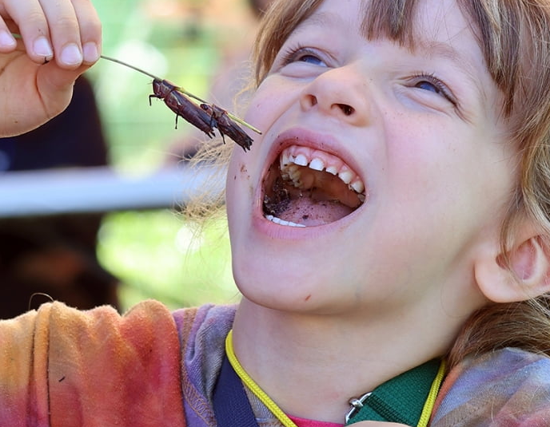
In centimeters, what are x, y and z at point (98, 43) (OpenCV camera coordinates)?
(-22, -21, 132)

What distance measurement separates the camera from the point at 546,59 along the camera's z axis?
1.52 metres

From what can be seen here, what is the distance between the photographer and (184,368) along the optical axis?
1481mm

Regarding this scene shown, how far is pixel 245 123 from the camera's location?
4.82 ft

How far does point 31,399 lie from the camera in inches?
55.3

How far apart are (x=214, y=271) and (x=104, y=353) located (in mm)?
1962

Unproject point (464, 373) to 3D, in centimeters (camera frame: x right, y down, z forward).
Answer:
(26, 22, 145)

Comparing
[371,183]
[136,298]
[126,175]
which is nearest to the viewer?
[371,183]

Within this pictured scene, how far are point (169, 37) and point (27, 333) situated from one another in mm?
5966

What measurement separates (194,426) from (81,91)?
7.92 ft

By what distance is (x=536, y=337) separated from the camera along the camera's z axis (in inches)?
61.0

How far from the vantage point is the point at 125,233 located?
696 cm

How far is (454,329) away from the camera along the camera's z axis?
5.01 feet

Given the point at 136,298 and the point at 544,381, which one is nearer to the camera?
the point at 544,381

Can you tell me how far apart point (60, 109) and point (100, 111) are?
2467 millimetres

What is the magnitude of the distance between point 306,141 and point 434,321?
32cm

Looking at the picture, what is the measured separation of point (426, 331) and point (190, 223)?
2.16 ft

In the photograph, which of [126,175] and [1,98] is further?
[126,175]

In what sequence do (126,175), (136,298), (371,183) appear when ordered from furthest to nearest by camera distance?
1. (136,298)
2. (126,175)
3. (371,183)

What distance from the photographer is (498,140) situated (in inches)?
58.7

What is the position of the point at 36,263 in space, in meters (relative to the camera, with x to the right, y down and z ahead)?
(-0.82, 0.17, 3.64)

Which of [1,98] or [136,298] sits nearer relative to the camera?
[1,98]

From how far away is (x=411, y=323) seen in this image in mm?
1478
